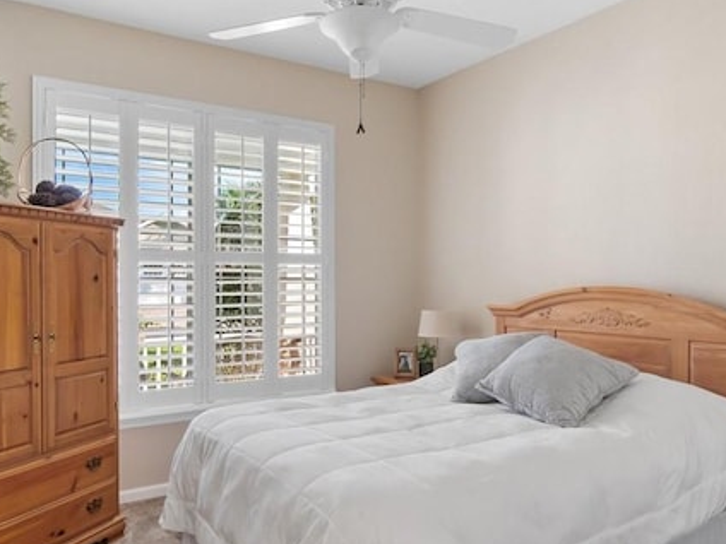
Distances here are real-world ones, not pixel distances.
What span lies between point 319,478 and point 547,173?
267 centimetres

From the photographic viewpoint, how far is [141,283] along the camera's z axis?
11.8 feet

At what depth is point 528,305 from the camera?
3650 mm

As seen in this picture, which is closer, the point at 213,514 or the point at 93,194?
the point at 213,514

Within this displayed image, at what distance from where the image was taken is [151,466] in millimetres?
3654

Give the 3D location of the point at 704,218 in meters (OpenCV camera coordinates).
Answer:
(1.66, -0.26, 2.98)

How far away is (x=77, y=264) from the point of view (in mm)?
2890

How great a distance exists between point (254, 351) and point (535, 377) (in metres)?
2.03

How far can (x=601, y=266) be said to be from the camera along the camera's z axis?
11.4ft

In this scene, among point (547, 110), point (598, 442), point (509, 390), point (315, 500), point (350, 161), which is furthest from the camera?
point (350, 161)

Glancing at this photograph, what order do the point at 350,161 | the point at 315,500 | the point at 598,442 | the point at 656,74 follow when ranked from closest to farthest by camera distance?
the point at 315,500 → the point at 598,442 → the point at 656,74 → the point at 350,161

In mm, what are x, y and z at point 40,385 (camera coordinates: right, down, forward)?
(-1431, 504, 2678)

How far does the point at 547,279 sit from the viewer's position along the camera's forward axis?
379 cm

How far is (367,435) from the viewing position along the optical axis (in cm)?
226

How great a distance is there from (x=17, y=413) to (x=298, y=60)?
2.78 m

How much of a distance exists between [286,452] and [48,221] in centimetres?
159

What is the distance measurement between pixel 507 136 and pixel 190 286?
2.28 meters

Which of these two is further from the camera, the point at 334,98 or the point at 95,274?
the point at 334,98

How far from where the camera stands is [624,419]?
233cm

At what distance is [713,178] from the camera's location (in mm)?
2952

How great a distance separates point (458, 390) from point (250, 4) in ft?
7.58

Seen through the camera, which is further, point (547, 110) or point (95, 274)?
point (547, 110)

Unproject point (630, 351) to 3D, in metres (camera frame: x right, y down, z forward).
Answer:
(1.35, 0.40, 3.10)
